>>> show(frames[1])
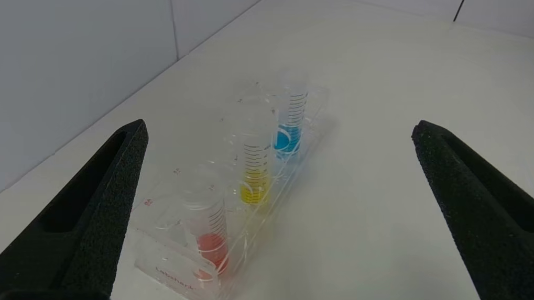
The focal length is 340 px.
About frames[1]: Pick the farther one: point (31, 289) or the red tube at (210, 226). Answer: The red tube at (210, 226)
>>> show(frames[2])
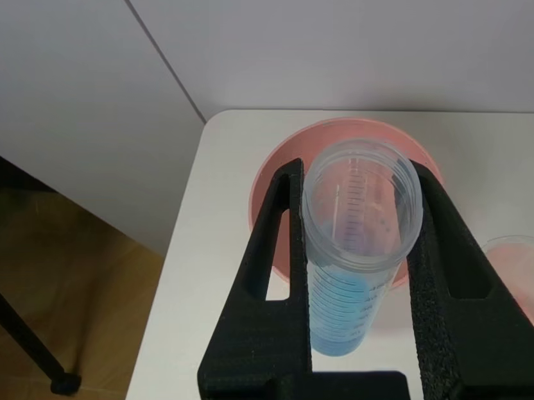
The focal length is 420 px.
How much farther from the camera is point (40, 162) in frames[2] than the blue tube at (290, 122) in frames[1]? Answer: 15.3 inches
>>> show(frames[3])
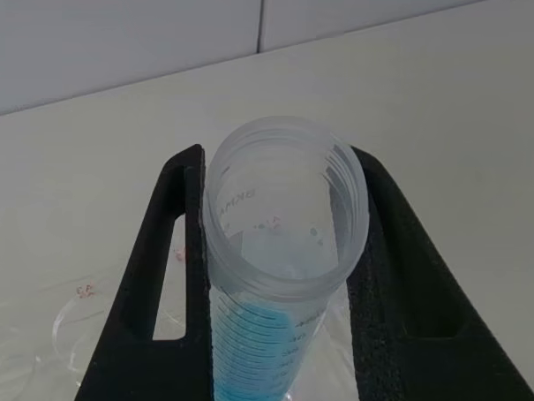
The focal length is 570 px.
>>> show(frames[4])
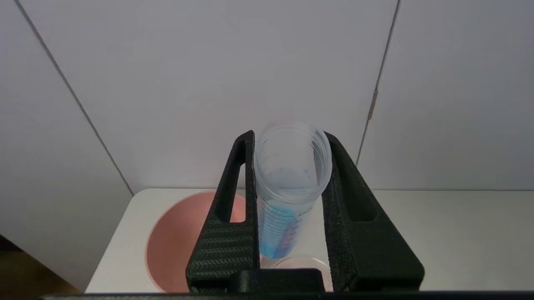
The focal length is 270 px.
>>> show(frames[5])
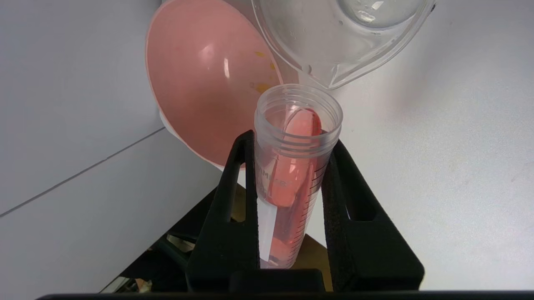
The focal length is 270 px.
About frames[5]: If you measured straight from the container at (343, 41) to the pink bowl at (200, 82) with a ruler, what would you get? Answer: Roughly 5.9 inches
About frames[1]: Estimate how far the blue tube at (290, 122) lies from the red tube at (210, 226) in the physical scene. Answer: Roughly 5.9 inches
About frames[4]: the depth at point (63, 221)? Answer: Roughly 23.8 inches
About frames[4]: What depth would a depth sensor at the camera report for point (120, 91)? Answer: Roughly 13.9 inches
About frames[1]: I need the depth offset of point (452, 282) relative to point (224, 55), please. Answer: Roughly -9.8 inches
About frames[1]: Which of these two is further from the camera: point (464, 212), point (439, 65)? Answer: Point (439, 65)
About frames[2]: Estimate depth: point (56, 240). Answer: Roughly 58.2 inches
